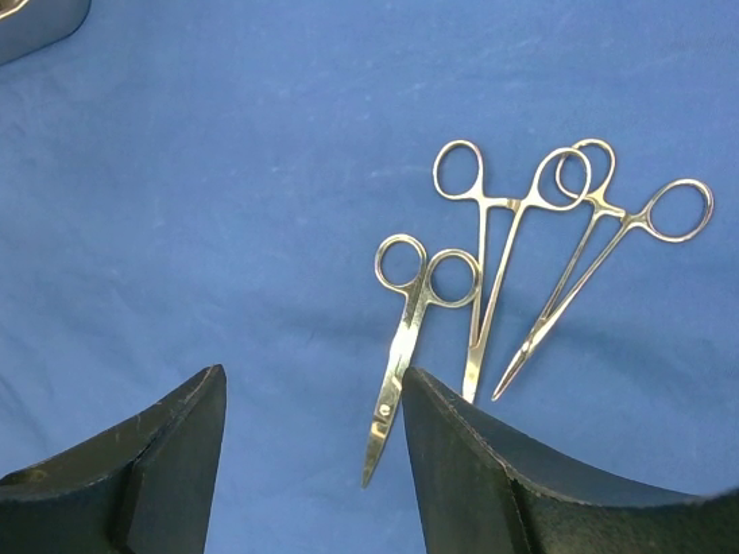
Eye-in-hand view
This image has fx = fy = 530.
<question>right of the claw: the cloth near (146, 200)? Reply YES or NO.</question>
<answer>NO.</answer>
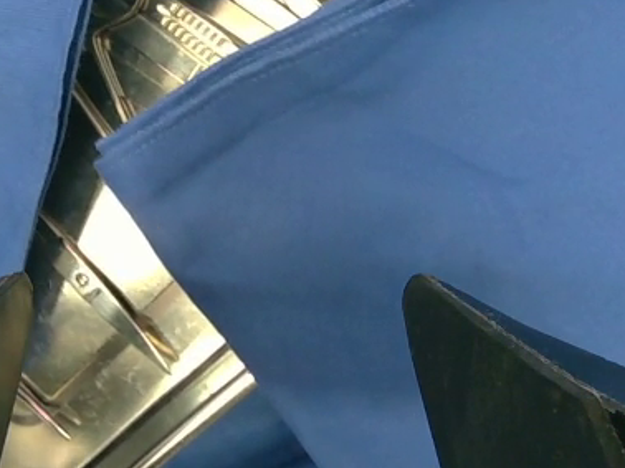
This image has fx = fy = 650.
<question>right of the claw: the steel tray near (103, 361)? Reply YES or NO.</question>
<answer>NO.</answer>
